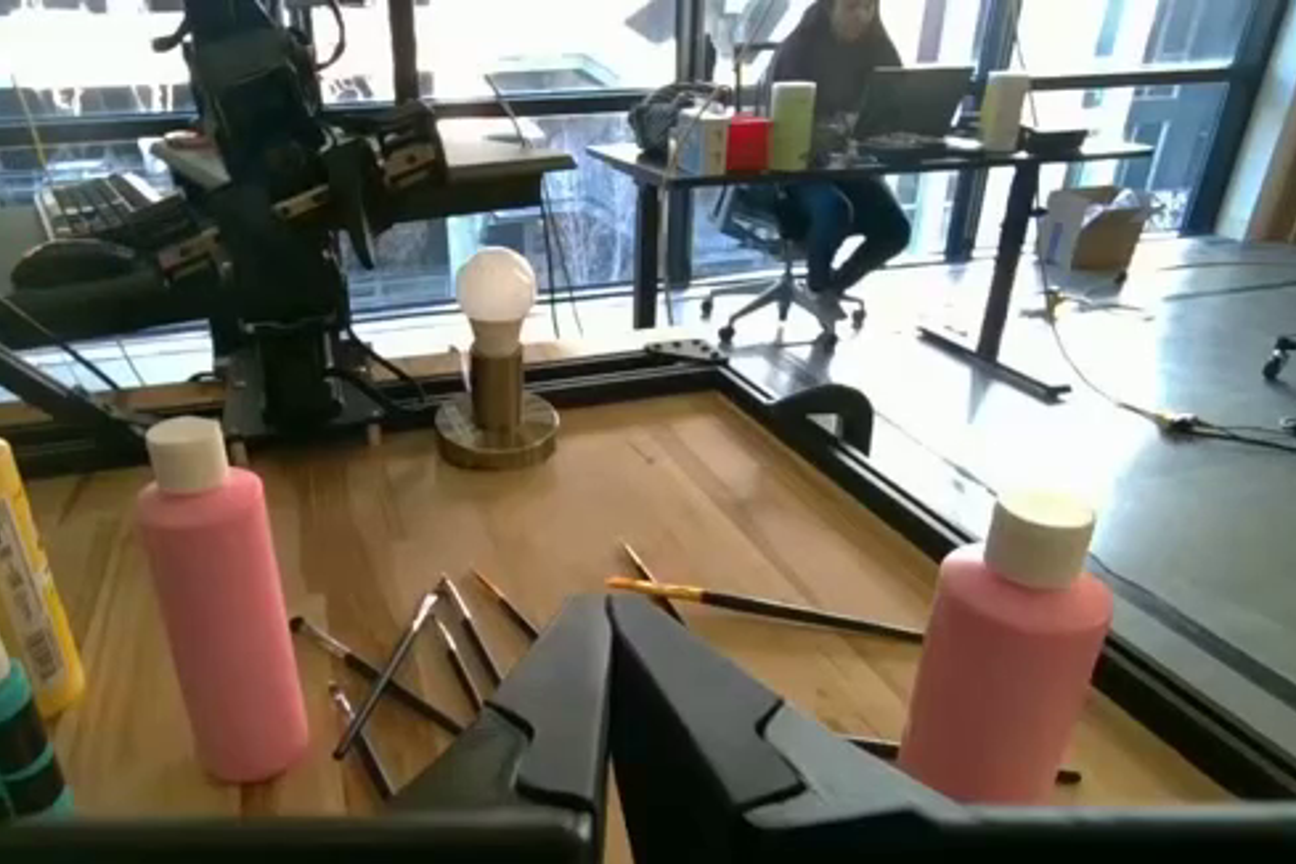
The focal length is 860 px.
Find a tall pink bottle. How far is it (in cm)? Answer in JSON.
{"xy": [205, 528], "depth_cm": 32.0}
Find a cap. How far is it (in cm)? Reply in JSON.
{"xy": [1040, 520], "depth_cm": 24.9}
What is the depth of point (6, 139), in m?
3.158
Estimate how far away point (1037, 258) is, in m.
3.985
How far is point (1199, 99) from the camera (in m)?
4.297
